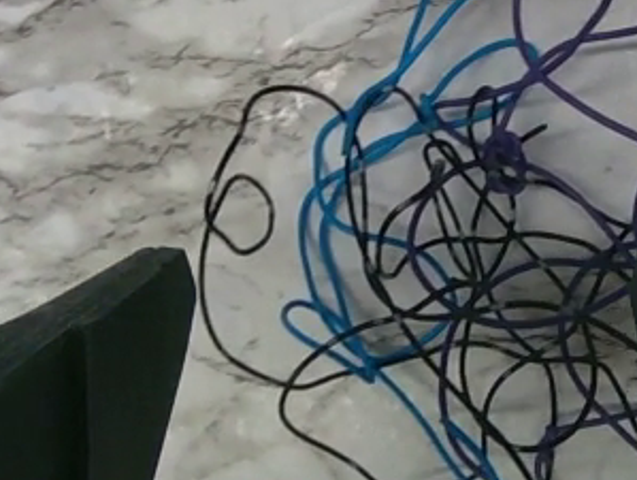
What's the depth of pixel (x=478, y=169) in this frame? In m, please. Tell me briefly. In this image, the depth of pixel (x=478, y=169) is roughly 0.208 metres.
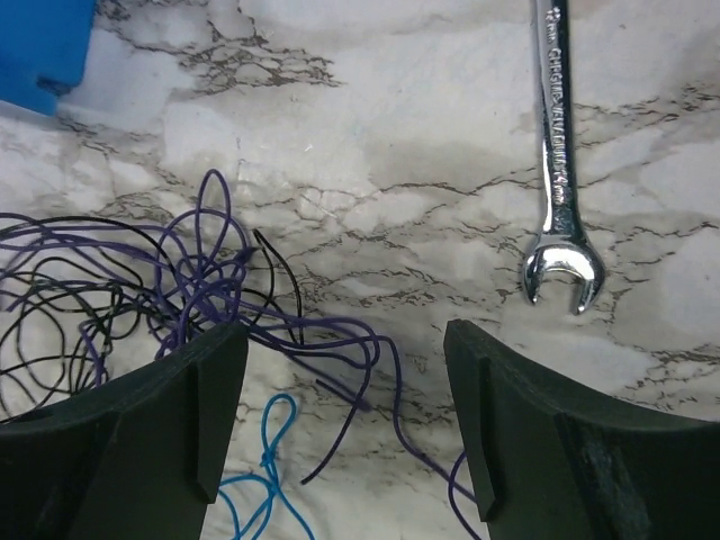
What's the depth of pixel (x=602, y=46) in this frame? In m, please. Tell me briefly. In this image, the depth of pixel (x=602, y=46) is roughly 0.161 metres.
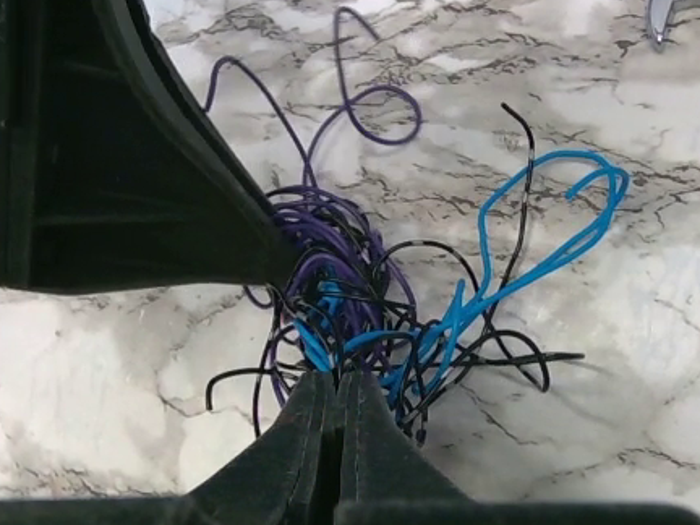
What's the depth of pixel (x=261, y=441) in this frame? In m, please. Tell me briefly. In this image, the depth of pixel (x=261, y=441) is roughly 0.097 metres.
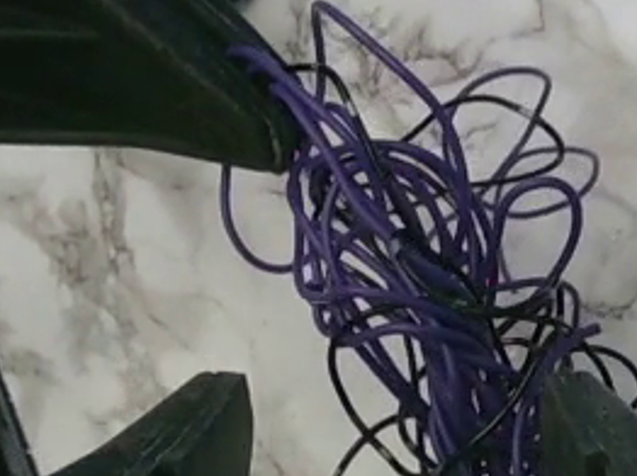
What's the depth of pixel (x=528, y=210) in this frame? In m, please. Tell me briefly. In this image, the depth of pixel (x=528, y=210) is roughly 0.287 metres.
